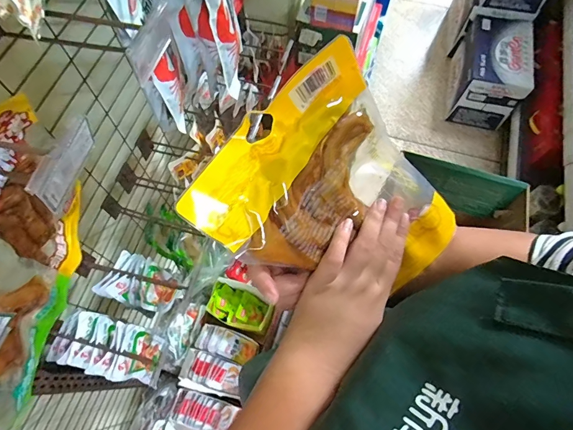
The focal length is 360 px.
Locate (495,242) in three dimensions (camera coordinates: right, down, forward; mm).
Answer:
(195, 26, 346)

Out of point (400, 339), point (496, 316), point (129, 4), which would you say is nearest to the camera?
point (496, 316)

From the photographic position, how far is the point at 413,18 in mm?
1908

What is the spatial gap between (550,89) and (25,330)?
189.8cm

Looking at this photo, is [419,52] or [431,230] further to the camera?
[419,52]

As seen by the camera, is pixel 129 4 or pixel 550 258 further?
pixel 129 4

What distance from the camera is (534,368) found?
0.199 m

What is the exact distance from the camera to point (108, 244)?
0.724 m

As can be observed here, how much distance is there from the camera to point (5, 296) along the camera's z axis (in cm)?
35.1

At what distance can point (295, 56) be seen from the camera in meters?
0.998

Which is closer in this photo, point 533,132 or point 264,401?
point 264,401

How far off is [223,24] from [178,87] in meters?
0.109

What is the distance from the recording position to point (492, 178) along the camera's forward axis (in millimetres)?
679

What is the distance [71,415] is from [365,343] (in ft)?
2.331

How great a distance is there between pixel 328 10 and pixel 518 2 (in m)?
1.245

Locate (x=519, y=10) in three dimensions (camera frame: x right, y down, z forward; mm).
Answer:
(1006, -886, 1605)

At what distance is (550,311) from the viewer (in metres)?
0.214

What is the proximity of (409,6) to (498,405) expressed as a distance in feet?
7.073

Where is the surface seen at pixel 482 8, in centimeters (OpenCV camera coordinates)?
(85.6, -90.2, 161.4)

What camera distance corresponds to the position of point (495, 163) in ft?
5.327

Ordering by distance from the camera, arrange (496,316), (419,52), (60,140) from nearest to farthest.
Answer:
(496,316)
(60,140)
(419,52)

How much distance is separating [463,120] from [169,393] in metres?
1.610

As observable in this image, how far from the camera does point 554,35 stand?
1634mm
